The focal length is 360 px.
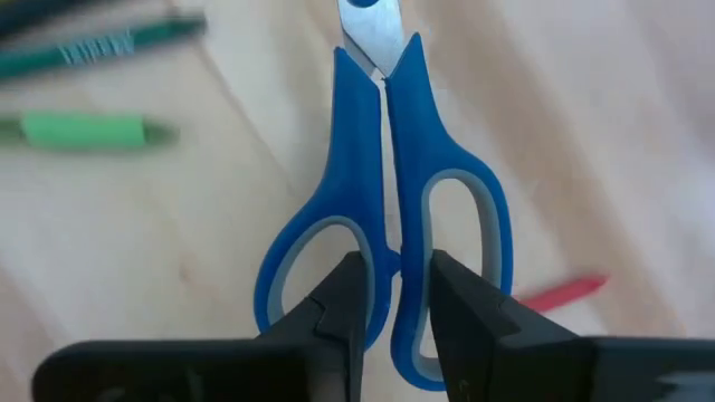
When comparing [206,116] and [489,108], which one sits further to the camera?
[489,108]

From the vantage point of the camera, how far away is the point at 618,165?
0.18 metres

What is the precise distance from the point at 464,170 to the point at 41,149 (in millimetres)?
143

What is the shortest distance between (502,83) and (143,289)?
17.4 centimetres

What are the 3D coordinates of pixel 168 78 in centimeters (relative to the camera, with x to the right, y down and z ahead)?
(-7.3, -4.7, 13.7)

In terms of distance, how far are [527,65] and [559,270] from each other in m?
0.10

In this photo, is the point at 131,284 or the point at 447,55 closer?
the point at 131,284

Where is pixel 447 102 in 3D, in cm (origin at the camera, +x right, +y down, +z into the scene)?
(4.0, -4.5, 16.2)

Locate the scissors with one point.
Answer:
(385,212)

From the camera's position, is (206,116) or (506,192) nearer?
(206,116)

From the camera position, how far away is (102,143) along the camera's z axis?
126 millimetres

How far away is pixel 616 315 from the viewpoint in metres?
0.17

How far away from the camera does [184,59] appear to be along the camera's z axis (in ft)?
0.46

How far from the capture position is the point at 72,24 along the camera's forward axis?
13.1 centimetres

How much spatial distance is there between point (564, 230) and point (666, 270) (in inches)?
2.49

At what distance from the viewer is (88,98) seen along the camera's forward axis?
0.428 feet

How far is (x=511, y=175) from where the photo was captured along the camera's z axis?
0.545 ft

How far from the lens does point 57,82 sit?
129 mm
